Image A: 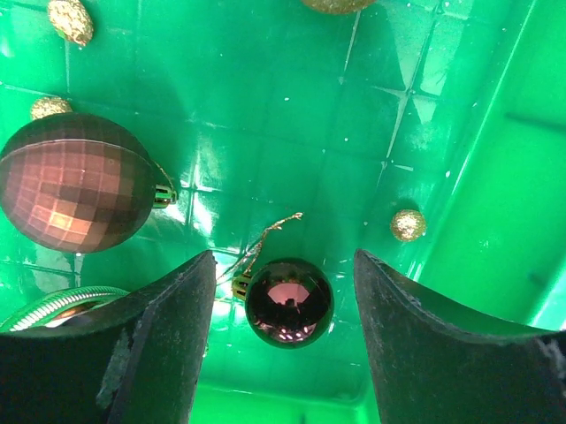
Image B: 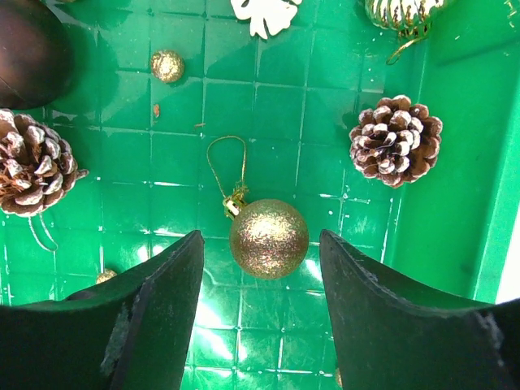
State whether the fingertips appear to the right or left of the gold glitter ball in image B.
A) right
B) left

A

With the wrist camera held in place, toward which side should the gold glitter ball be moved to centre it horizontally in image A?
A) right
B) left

B

